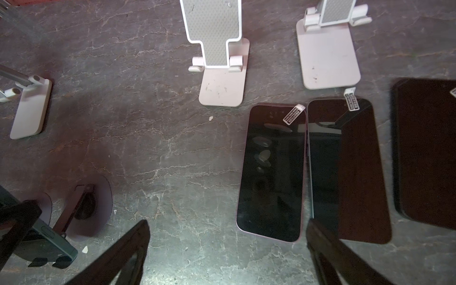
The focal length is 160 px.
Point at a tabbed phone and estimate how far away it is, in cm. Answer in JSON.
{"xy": [269, 202], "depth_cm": 18.3}
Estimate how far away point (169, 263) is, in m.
0.193
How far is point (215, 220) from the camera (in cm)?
19.6
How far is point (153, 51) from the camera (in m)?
0.294
